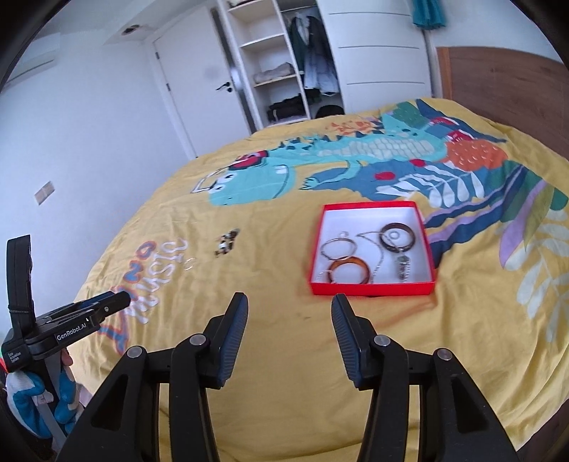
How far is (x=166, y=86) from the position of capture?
1714 millimetres

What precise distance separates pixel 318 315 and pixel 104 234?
1766 millimetres

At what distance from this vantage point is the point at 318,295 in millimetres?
357

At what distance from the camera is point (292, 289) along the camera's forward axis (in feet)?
1.247

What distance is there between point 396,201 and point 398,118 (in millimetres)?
795

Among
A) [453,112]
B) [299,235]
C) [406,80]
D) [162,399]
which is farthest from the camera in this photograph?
[406,80]

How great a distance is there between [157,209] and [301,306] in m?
0.815

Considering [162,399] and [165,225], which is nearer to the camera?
[162,399]

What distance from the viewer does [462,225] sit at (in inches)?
13.39

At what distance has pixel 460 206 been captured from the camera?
0.387 m

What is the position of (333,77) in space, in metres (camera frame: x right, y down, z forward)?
(0.315, -1.193, 1.232)

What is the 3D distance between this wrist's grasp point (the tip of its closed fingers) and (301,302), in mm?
235

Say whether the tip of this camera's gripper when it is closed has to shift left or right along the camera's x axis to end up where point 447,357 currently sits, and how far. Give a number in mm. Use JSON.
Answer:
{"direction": "right", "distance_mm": 62}

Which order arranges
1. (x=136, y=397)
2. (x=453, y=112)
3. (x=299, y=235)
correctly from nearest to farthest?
(x=136, y=397)
(x=299, y=235)
(x=453, y=112)

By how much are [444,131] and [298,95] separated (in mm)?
1260

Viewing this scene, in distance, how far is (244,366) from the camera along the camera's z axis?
0.954 ft

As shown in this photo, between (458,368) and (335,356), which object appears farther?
(335,356)

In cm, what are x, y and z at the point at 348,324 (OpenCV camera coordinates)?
(2.6, 3.7, 9.2)

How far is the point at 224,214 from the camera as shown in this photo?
2.043ft

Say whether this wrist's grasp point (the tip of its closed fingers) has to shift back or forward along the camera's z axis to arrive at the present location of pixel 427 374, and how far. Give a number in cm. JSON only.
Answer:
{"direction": "back", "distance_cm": 6.9}

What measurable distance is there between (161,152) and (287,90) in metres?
1.440

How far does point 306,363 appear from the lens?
275mm

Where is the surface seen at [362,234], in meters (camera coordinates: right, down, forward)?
(0.149, -0.016, 0.429)

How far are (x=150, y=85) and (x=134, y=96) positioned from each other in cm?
32.7

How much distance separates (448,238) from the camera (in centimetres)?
34.4

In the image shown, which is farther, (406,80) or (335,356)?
(406,80)

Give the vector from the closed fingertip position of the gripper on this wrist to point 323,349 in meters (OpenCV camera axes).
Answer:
(0.047, 0.116, 0.156)
